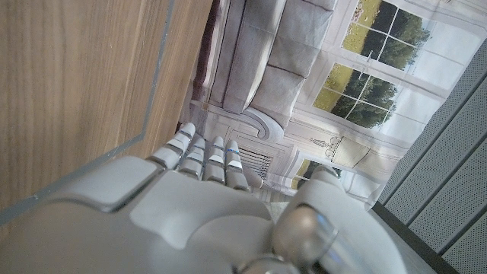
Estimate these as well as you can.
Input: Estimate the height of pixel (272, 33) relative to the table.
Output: It's 21.2 centimeters up.
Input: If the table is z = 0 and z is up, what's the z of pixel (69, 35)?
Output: Its height is 0.0 centimeters.
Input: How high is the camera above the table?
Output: The camera is at 17.1 centimeters.
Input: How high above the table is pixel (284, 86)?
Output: Its height is 32.6 centimeters.
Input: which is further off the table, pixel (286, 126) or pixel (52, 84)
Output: It's pixel (286, 126).
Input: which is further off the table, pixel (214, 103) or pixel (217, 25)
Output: It's pixel (214, 103).
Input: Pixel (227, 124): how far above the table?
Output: It's 18.3 centimeters up.
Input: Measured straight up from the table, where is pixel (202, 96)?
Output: It's 5.9 centimeters up.
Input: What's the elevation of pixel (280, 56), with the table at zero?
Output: It's 26.7 centimeters up.
